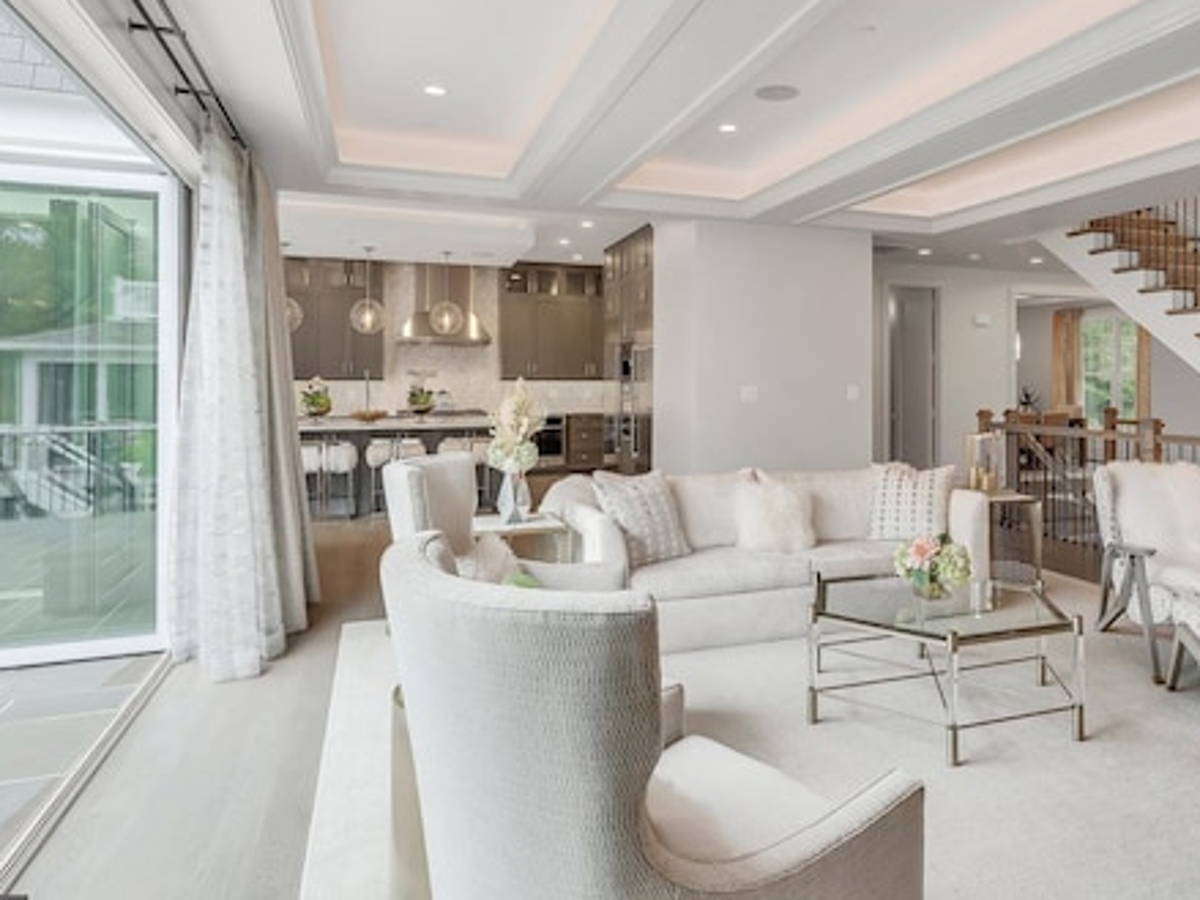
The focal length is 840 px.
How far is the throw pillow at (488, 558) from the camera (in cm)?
334.2
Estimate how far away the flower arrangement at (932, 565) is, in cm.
354.5
